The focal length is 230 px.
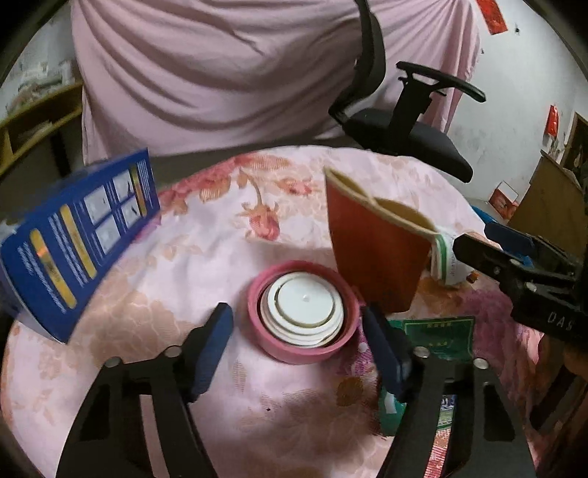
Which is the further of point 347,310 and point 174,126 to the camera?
point 174,126

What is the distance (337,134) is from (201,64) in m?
0.668

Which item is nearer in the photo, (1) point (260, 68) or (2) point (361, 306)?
(2) point (361, 306)

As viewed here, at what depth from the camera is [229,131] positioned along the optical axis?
2.687 ft

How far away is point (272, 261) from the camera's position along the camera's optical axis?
0.148 meters

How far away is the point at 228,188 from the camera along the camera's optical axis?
0.653ft

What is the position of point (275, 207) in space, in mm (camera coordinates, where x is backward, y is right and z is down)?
(-188, -17, -34)

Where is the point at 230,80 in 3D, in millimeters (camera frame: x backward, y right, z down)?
(-667, -247, -641)

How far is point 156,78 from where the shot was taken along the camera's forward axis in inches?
21.83

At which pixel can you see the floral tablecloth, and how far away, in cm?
(228, 235), 15.7 cm

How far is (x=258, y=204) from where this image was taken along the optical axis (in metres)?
0.187

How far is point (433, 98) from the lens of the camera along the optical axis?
2.704ft

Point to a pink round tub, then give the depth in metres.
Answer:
[303, 313], 0.102 metres

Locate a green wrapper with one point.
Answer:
[437,338]

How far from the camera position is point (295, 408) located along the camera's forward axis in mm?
87

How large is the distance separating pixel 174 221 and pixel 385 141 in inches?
20.88

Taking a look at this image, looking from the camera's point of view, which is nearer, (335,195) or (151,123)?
(335,195)

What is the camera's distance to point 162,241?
15.2 centimetres

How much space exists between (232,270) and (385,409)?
0.119 m

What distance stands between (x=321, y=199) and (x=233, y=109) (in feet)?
2.615

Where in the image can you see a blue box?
(74, 239)

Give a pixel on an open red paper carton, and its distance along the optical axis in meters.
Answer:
[375,257], 0.105 meters
